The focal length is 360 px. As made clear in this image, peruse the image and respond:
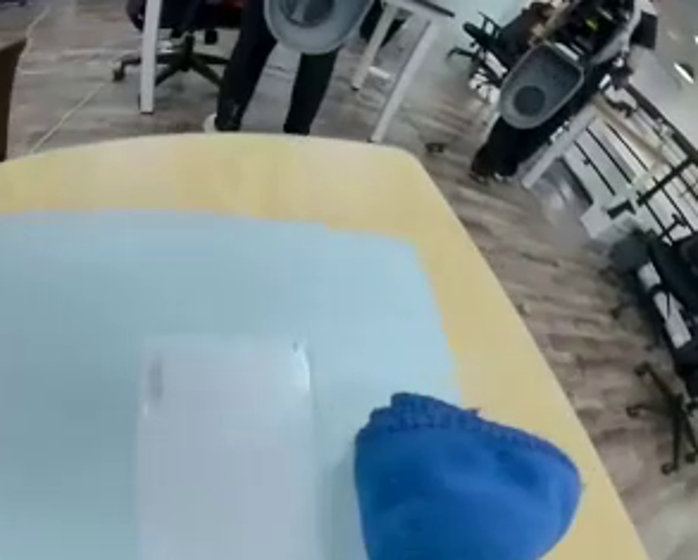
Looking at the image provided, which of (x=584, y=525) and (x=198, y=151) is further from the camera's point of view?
(x=198, y=151)

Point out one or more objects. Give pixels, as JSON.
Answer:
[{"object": "board", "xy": [84, 394]}]

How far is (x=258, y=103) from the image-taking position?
81.22 inches

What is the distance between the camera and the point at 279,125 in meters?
1.959

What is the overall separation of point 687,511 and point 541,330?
1.304 m

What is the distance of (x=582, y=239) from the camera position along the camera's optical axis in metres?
2.360

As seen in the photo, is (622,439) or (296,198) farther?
(622,439)

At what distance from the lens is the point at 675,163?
2.260m

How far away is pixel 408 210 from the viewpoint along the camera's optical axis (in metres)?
0.340

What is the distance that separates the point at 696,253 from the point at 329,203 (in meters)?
2.657

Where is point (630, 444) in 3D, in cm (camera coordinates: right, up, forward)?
(131.3, -69.7, 121.2)

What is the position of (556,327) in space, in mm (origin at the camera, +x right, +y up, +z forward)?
(1004, -184, 1570)

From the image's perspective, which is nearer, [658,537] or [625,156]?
[658,537]

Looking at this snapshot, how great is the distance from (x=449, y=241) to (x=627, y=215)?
108.05 inches

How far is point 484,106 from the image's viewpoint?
11.557ft

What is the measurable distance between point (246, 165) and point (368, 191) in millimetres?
105

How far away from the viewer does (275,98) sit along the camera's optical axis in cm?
215.3

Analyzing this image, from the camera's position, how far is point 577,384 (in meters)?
1.354
